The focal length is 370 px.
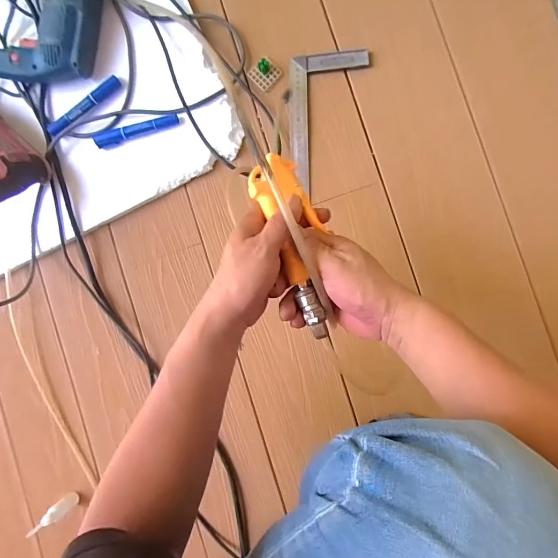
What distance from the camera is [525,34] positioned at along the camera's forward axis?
534mm

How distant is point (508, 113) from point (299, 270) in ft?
1.417

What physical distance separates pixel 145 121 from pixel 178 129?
0.056m

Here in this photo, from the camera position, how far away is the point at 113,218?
65.3 cm

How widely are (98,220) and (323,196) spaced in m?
0.395

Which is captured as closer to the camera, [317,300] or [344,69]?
[317,300]

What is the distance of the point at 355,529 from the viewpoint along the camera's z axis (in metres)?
0.212

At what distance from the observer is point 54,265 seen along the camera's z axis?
2.238 feet

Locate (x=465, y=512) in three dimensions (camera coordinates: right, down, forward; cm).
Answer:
(8.8, 11.0, 17.5)

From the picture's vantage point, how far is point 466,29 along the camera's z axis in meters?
0.564

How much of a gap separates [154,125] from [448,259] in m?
0.522

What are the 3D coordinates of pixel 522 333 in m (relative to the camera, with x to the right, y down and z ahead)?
(0.367, 0.082, 0.559)

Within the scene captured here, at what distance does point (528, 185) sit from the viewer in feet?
1.768

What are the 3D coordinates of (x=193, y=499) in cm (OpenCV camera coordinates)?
(-8.5, 21.9, 36.9)

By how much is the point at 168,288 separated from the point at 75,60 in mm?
405

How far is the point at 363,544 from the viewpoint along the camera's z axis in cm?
20.4

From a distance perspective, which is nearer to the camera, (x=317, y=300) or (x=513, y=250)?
(x=317, y=300)

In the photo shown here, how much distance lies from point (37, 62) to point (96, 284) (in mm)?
379

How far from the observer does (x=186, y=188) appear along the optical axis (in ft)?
2.096

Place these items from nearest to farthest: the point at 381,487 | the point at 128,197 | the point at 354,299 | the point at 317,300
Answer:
the point at 381,487, the point at 354,299, the point at 317,300, the point at 128,197

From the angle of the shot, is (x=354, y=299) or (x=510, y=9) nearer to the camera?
(x=354, y=299)

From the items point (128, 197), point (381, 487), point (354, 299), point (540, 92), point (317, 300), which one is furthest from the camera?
point (128, 197)

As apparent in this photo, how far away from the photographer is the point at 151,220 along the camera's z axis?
0.648 metres
